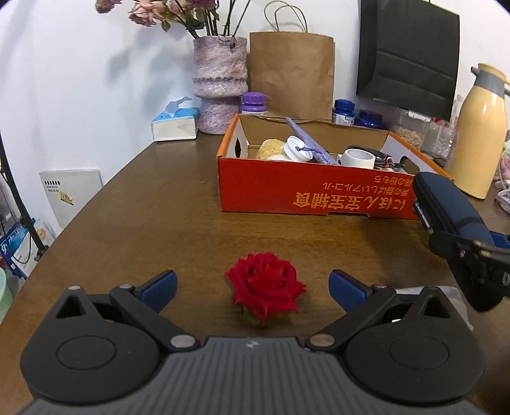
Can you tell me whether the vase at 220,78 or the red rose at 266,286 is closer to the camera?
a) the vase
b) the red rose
b
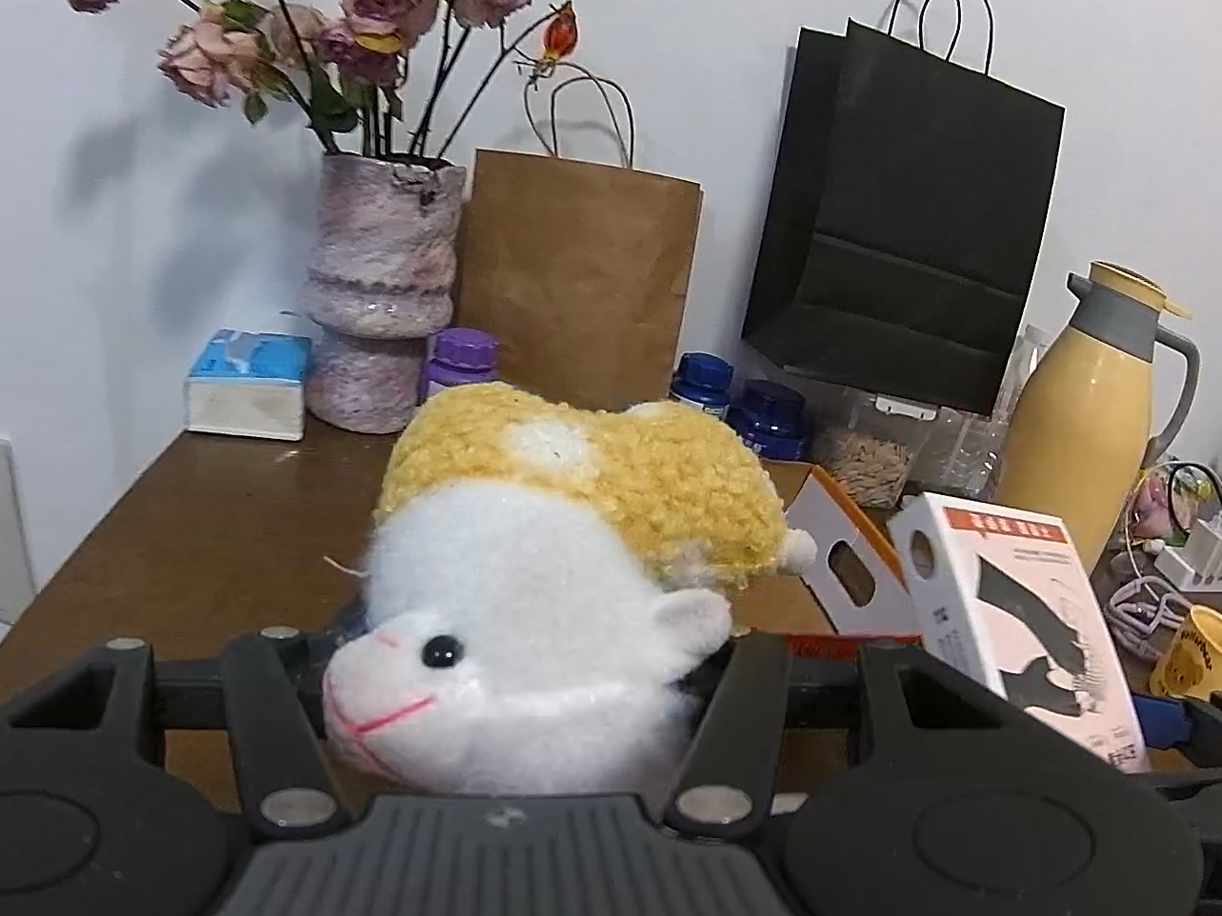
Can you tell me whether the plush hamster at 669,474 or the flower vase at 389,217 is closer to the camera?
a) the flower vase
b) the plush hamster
b
